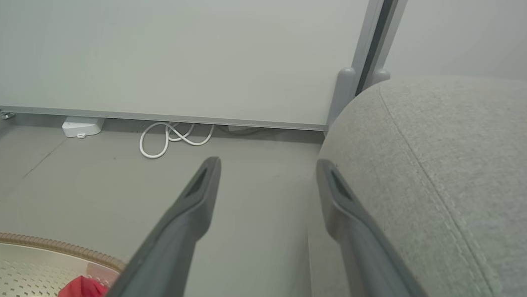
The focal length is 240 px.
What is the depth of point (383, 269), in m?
0.06
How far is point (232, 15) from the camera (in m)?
0.49
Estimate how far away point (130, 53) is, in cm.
54.3
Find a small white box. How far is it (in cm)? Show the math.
Position in the image: (80, 128)
Edge pixels: (62, 126), (100, 128)
Size in pixels = √((100 − 62)² + (128 − 126)²) = 38 px
True size ≈ 10.0 cm
Distance = focal length × true size / size in pixels = 240 × 10.0 / 38 = 63.2 cm
